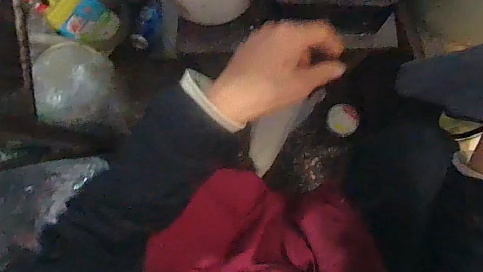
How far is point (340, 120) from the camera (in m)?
0.88
